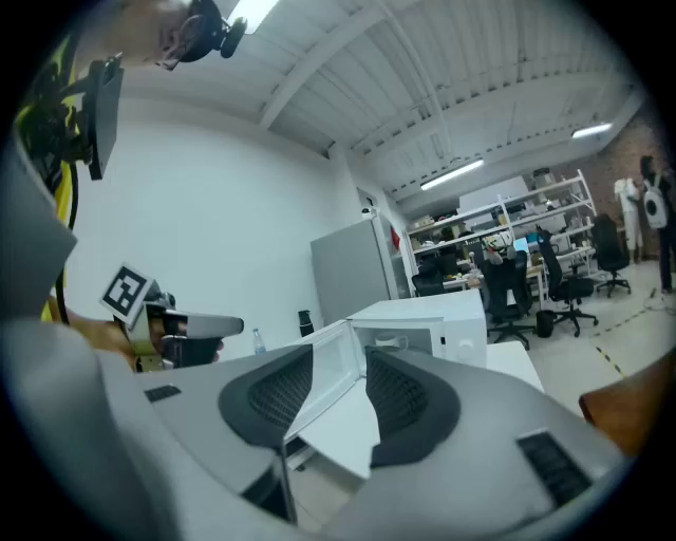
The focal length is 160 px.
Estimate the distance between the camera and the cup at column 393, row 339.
It's about 22.1 in away.
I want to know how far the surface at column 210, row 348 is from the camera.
Roughly 7.2 in from the viewpoint.
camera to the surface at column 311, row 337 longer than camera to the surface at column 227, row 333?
Yes
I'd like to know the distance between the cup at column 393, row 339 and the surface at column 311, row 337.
Looks like 12.5 in.
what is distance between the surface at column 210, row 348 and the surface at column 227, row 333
Close to 1.6 in.
